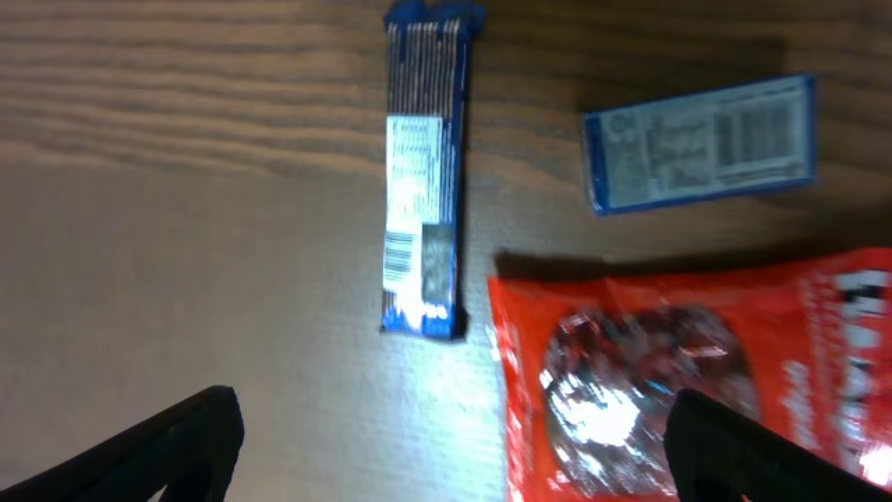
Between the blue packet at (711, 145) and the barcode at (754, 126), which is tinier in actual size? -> The barcode
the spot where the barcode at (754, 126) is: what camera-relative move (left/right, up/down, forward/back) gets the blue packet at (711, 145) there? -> 1.3 centimeters right, 0.6 centimeters up, 0.3 centimeters back
